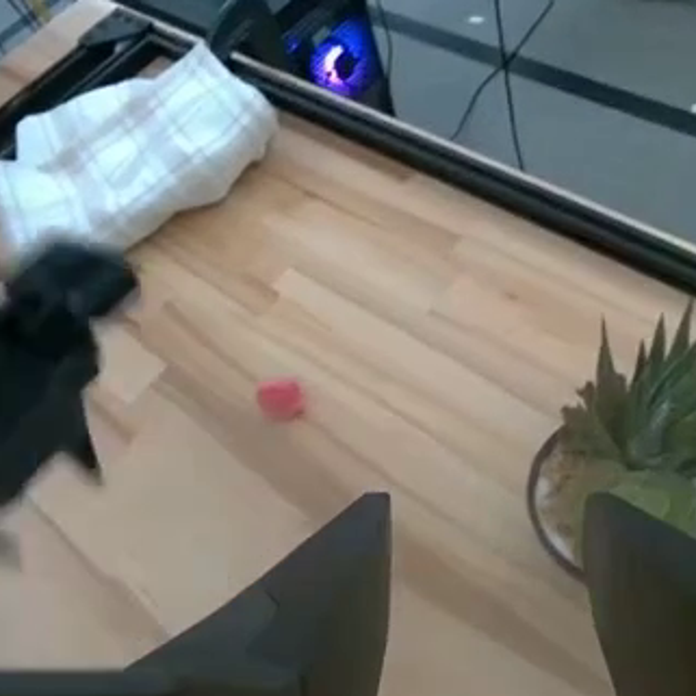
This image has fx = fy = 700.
left or right the small spiky potted plant:
right
fingertips to the small spiky potted plant along approach axis:
22.2 centimeters
